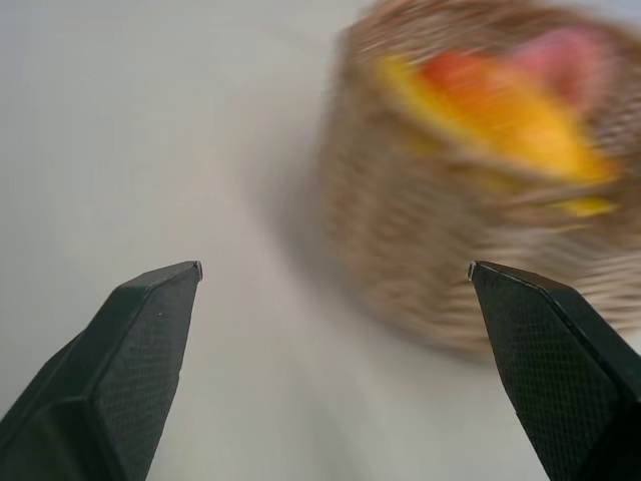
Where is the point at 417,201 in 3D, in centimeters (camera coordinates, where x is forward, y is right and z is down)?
(13.9, 3.6, -1.3)

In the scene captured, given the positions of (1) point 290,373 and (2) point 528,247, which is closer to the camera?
(2) point 528,247

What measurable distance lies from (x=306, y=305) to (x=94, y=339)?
0.142 m

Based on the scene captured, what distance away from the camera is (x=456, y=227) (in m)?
0.134

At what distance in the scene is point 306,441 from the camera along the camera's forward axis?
0.521 ft

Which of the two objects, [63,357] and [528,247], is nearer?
[63,357]

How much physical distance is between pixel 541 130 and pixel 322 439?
0.510 ft

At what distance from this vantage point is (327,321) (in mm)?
196

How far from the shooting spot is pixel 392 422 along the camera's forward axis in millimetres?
166

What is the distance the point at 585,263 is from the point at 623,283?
2.1 centimetres

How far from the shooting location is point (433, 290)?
16.0 centimetres

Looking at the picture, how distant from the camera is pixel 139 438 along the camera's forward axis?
6.7 centimetres

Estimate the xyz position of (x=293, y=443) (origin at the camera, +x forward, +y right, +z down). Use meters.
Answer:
(0.157, -0.008, 0.082)

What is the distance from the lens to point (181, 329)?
3.51 inches

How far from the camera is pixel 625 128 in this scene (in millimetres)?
219

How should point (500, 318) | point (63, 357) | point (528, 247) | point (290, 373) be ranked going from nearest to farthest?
point (63, 357) → point (500, 318) → point (528, 247) → point (290, 373)

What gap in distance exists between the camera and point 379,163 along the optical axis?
0.479 ft

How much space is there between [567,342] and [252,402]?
130 mm

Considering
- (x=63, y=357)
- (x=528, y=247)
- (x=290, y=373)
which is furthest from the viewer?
(x=290, y=373)

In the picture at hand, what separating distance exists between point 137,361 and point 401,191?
0.104 metres

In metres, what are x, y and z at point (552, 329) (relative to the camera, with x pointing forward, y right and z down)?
(0.070, 0.043, 0.016)

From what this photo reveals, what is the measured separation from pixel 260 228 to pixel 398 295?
9.2 centimetres

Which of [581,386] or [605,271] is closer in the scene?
[581,386]
